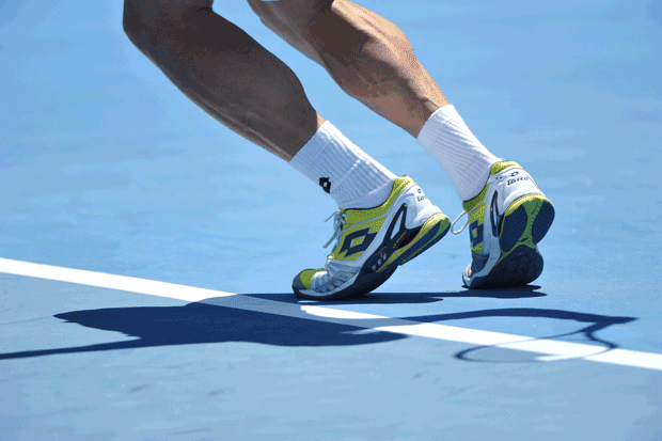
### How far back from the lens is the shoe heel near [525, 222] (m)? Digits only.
1.99

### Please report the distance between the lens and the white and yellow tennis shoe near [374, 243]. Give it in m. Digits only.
1.96

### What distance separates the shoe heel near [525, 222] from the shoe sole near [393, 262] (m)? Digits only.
0.23

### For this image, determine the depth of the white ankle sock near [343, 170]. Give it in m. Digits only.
2.00

